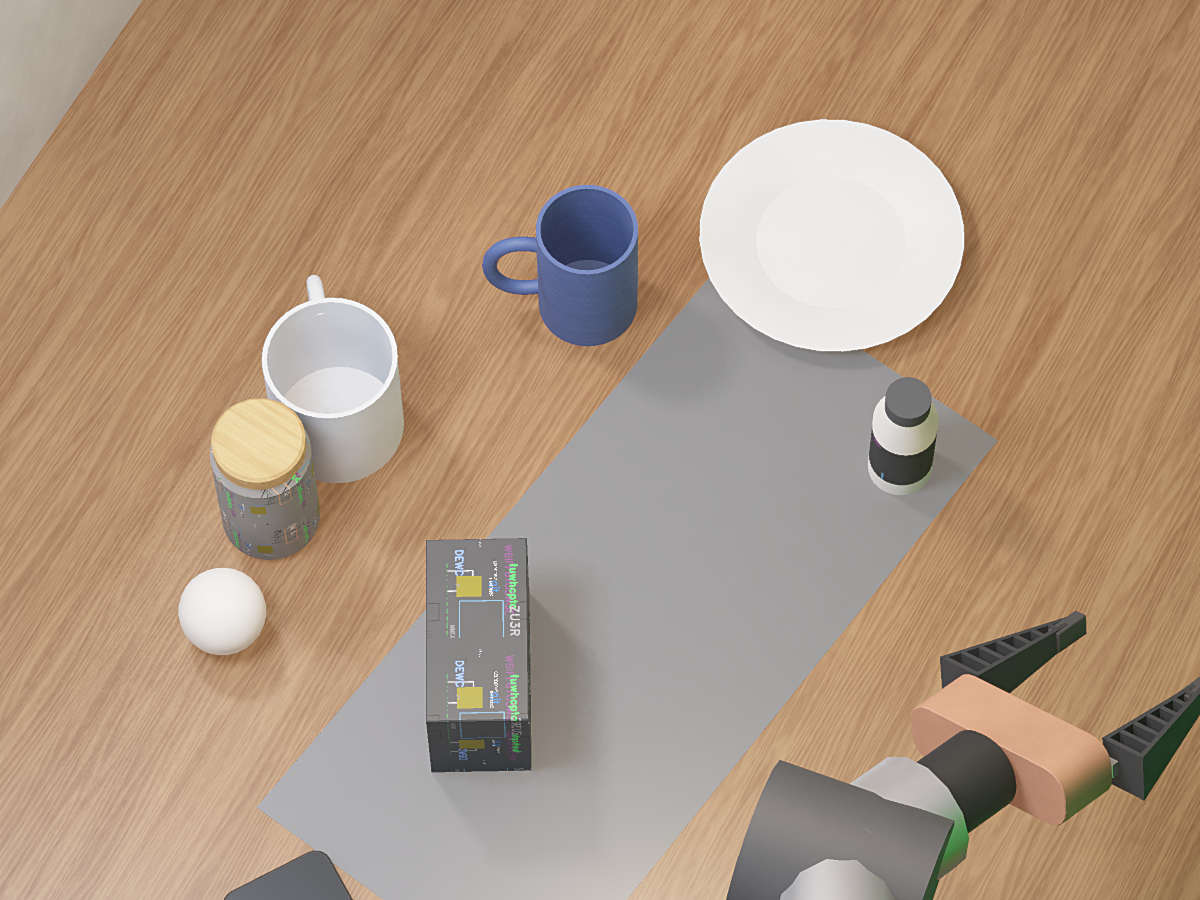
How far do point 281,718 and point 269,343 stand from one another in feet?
0.801

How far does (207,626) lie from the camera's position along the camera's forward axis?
111.73 inches

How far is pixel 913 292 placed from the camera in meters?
2.984

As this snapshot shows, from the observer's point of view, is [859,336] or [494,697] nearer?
[494,697]

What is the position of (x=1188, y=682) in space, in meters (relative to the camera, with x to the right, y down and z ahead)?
(0.383, 0.151, 2.869)

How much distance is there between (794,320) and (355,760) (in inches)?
16.84

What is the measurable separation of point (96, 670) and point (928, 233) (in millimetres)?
638

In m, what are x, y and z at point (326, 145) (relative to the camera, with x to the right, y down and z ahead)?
(-0.189, -0.211, 3.050)

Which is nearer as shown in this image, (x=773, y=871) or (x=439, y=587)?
(x=773, y=871)

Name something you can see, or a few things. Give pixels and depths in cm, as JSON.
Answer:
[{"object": "mug", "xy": [337, 383], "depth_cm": 296.4}]

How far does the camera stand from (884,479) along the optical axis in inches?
114.78

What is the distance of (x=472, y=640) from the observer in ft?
9.156

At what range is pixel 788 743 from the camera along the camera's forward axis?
2.852 m

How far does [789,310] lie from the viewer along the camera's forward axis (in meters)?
2.980

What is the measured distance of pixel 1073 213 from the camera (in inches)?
119.03

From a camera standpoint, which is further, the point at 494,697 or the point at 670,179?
the point at 670,179

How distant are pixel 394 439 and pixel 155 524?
0.552 ft

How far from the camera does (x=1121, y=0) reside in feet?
10.165
